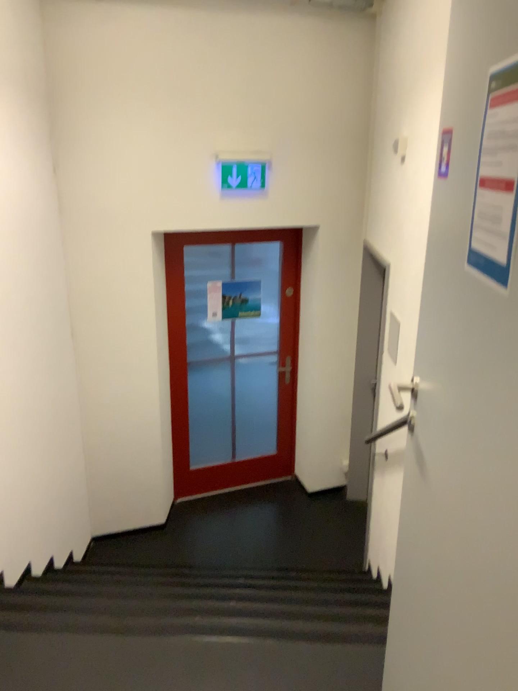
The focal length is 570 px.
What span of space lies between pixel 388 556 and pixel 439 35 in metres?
2.36

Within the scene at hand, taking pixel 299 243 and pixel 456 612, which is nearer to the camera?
pixel 456 612

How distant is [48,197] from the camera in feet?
10.2

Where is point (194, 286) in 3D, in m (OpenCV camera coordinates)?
(-0.46, -0.37, 4.09)

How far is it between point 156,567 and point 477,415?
3.25 metres

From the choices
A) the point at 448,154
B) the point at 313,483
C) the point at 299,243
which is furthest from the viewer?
the point at 313,483

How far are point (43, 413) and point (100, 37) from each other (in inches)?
80.9

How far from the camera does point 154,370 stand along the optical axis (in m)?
3.75

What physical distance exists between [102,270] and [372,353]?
66.4 inches

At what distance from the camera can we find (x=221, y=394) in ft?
14.5

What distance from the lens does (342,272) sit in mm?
4059

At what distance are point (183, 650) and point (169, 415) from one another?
2.39 meters

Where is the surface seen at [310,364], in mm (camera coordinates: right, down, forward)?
(400, 202, 4332)

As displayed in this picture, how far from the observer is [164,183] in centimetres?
343

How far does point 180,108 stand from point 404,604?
115 inches

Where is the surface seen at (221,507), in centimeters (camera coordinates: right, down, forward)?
(-28, 130, 434)

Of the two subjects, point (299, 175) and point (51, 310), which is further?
point (299, 175)

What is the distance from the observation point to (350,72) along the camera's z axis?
3645 millimetres

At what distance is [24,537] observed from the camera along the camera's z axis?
2.82m

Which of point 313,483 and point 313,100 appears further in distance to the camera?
point 313,483

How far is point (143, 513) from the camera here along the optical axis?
13.2ft

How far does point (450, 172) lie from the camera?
3.44ft

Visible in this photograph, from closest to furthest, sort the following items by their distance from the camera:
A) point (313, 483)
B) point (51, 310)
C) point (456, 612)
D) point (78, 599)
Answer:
point (456, 612) < point (78, 599) < point (51, 310) < point (313, 483)
